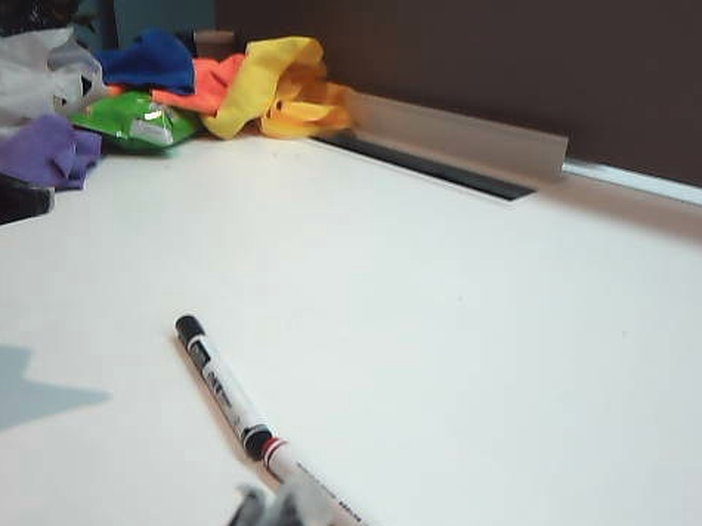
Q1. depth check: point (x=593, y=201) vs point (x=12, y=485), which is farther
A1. point (x=593, y=201)

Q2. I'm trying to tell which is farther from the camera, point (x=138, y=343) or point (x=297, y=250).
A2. point (x=297, y=250)

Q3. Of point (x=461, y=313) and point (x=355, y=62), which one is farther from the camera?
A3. point (x=355, y=62)

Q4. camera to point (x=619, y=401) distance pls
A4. approx. 0.412 m

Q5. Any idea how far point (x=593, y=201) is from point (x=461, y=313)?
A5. approx. 0.306 m

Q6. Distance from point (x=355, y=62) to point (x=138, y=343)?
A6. approx. 0.663 m

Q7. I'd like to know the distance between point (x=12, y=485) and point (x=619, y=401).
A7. approx. 0.340 m

